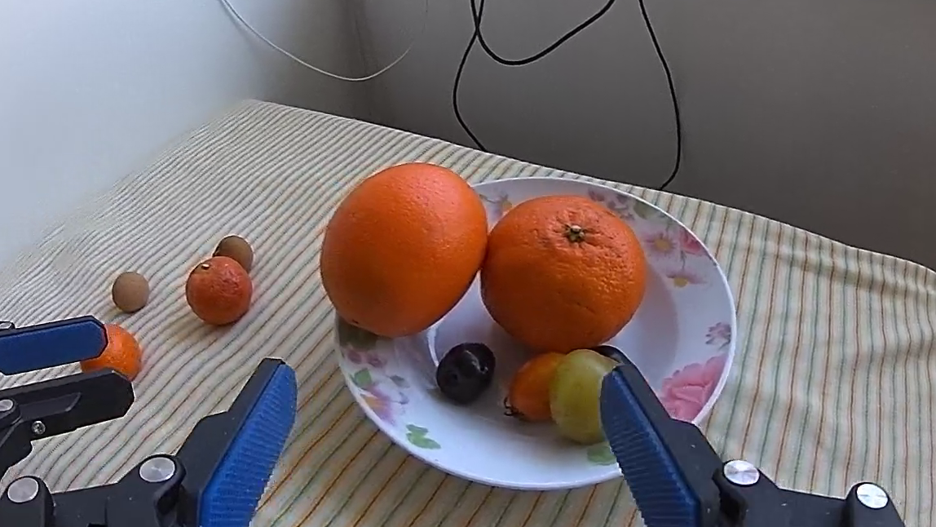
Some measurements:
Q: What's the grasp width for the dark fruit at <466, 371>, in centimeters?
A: Roughly 2.7 cm.
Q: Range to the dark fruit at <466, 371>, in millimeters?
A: Roughly 200 mm.
